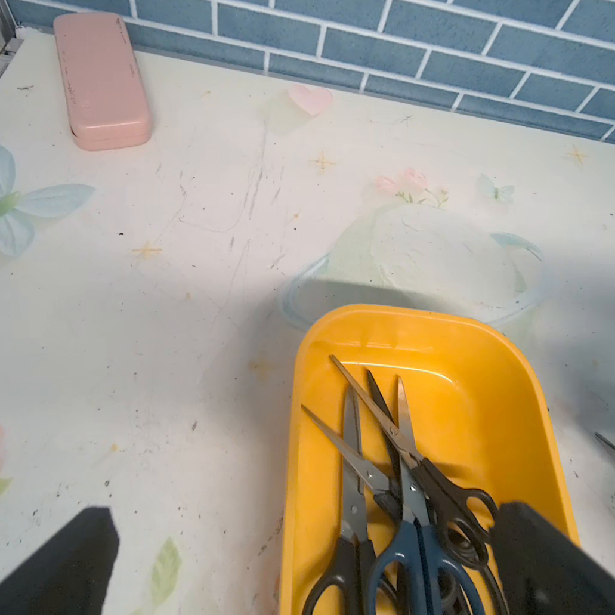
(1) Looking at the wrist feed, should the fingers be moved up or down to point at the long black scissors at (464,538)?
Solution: Down.
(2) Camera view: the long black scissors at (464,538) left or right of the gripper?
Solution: Right.
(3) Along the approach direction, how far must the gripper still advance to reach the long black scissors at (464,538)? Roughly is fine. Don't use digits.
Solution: Ninety-five millimetres.
